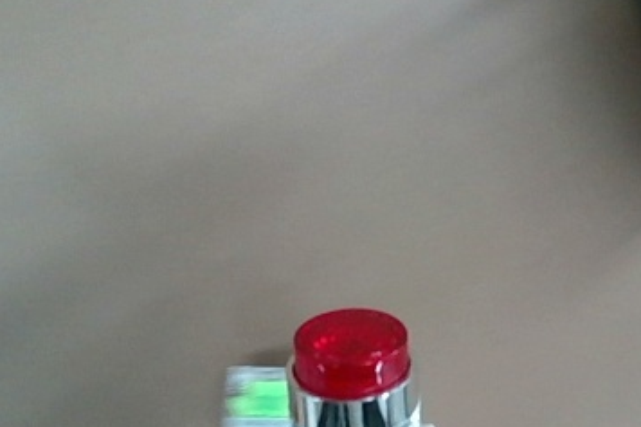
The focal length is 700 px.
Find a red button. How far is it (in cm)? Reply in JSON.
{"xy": [350, 350], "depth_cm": 13.5}
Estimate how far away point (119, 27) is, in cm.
32.3
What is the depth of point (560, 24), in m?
0.369
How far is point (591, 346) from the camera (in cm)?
42.8
